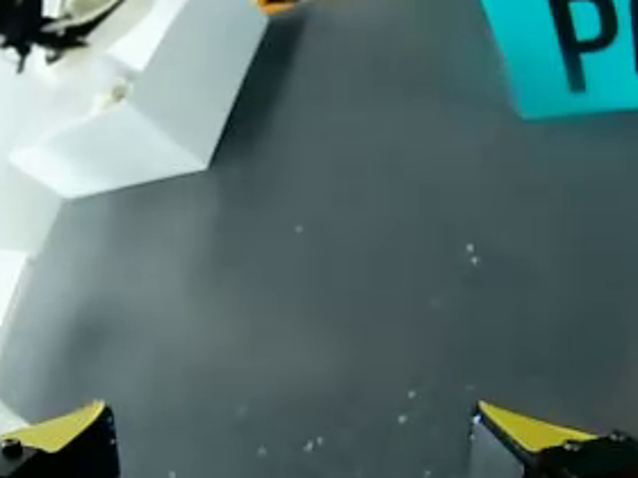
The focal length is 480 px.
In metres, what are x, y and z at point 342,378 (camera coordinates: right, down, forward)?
(0.019, 0.106, 0.355)

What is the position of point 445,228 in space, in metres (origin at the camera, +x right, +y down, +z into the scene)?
(0.099, -0.008, 0.370)

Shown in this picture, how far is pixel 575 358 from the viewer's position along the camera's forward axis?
272mm

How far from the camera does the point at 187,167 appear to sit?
1.924 feet

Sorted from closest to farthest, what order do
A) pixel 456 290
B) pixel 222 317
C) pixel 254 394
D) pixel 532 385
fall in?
pixel 532 385, pixel 456 290, pixel 254 394, pixel 222 317

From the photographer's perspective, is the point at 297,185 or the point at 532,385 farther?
the point at 297,185

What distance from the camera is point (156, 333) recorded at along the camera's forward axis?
0.49 m

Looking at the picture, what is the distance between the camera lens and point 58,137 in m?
0.58

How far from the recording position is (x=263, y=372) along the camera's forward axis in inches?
15.50

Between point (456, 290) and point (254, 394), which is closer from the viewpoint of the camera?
point (456, 290)

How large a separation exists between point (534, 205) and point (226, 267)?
0.30 meters

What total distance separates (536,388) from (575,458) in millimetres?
233

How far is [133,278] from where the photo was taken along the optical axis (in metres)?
0.56

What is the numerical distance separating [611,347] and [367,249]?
0.21 meters

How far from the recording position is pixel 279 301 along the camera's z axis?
0.42 meters

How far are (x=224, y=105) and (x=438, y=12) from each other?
298mm

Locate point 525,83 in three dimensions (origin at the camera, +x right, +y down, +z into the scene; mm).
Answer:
(162, -122, 340)

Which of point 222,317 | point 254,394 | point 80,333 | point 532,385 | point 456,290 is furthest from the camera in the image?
point 80,333

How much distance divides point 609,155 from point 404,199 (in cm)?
17.7

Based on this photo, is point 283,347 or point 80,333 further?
point 80,333

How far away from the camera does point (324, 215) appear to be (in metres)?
0.44

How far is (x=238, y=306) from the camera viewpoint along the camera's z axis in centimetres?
44.6

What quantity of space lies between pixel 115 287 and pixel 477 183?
1.467 ft
